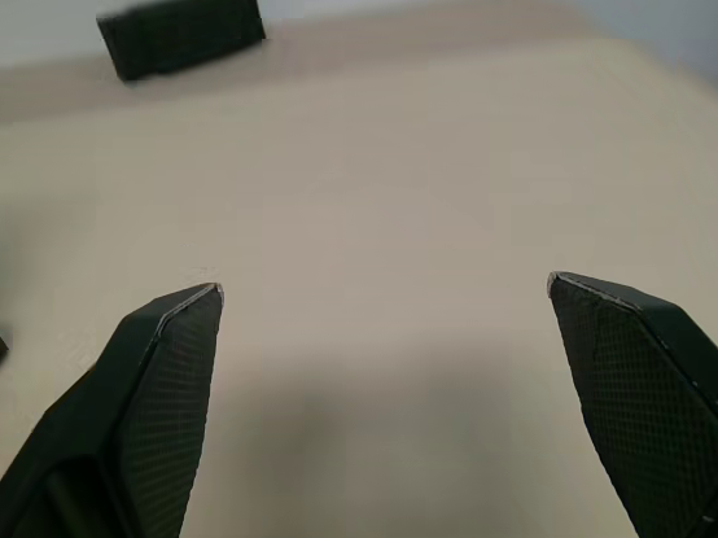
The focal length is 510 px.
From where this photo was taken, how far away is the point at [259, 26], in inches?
20.6 inches
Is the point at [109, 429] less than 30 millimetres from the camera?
no
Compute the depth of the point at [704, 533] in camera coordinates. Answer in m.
0.063 metres
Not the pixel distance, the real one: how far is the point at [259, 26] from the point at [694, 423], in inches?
21.7 inches
